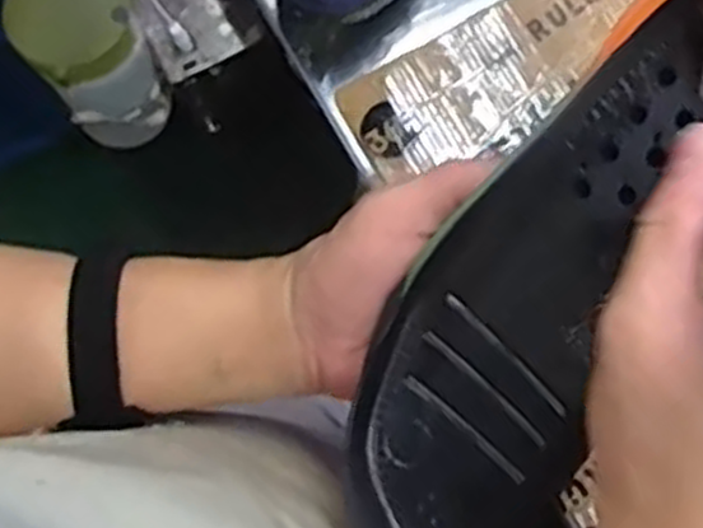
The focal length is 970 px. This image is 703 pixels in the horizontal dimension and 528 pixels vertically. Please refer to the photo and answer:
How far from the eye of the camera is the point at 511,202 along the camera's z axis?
1.211 feet

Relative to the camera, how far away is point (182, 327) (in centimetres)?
41.9

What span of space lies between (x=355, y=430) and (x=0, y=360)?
15.2 cm

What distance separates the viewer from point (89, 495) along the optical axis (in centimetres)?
33.7

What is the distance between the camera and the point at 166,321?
0.421m

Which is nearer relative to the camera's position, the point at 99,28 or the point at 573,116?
the point at 573,116

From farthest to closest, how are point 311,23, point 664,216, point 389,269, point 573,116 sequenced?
point 311,23
point 389,269
point 573,116
point 664,216

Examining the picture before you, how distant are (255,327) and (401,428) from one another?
0.075 m

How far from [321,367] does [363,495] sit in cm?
5.7

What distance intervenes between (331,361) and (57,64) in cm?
29.1

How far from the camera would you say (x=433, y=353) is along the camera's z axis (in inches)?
15.26

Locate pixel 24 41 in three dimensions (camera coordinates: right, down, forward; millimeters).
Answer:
(-190, -131, 594)

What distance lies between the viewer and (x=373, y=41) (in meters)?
0.563

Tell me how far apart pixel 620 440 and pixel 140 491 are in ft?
0.551

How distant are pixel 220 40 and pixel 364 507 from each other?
36.3 centimetres

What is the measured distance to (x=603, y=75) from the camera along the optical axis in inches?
13.61

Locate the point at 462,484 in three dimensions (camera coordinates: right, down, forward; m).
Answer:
(0.043, 0.085, 0.374)

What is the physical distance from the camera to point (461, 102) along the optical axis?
0.546 metres

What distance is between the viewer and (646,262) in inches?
10.33

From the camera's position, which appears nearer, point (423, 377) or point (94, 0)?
point (423, 377)

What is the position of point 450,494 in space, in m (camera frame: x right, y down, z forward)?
(0.038, 0.089, 0.375)

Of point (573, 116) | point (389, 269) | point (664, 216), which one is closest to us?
point (664, 216)

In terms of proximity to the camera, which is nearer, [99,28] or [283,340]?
[283,340]
